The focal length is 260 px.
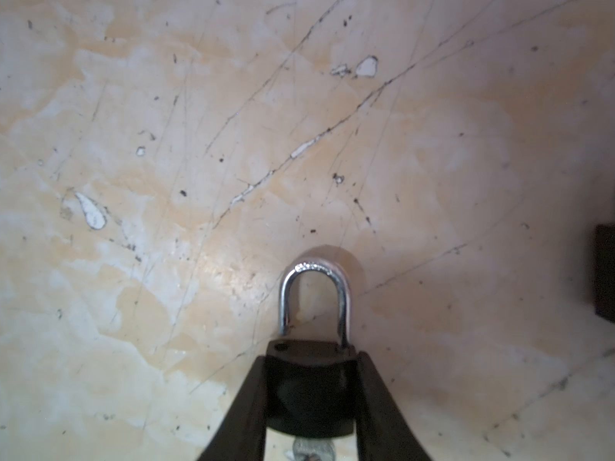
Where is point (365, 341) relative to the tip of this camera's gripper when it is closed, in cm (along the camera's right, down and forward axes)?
(2.3, -0.9, 0.3)

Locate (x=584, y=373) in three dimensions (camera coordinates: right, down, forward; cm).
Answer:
(9.6, 4.7, 9.0)

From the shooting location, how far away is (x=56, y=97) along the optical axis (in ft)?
0.331

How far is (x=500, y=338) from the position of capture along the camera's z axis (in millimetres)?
92

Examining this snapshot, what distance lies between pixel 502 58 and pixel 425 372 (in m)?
0.103

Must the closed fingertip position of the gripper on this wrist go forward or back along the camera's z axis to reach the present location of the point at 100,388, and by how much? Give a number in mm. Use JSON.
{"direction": "forward", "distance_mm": 22}

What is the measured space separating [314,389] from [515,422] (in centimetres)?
7.6

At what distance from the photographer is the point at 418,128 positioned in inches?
3.39

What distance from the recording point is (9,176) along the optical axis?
0.108 meters

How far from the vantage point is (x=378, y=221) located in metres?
0.092

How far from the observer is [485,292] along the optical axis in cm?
9.0

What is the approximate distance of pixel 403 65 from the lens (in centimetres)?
8.4

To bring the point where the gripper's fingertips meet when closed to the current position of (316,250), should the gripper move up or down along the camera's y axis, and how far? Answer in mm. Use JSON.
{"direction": "up", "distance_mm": 42}

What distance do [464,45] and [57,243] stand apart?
0.170 m

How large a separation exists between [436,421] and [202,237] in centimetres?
11.1

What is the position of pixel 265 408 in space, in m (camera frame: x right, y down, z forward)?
(-0.014, 0.054, 0.085)

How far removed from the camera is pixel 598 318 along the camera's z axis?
3.44 inches

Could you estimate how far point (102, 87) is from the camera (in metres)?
0.098

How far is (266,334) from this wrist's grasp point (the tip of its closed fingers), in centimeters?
2.0

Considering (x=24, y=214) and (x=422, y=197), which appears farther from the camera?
(x=24, y=214)

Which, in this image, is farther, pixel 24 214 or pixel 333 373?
pixel 24 214

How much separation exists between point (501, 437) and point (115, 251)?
0.164m

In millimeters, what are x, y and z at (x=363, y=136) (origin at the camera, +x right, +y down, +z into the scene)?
(19, -30, 89)

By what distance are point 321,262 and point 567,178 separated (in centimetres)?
8.4
